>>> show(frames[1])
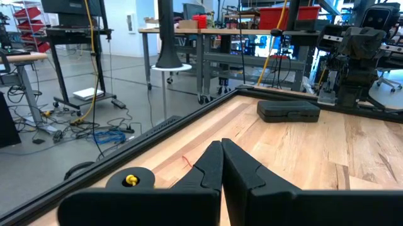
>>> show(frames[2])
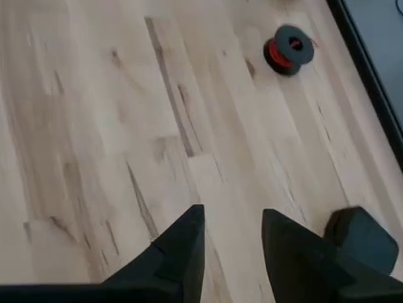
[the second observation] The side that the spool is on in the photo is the right.
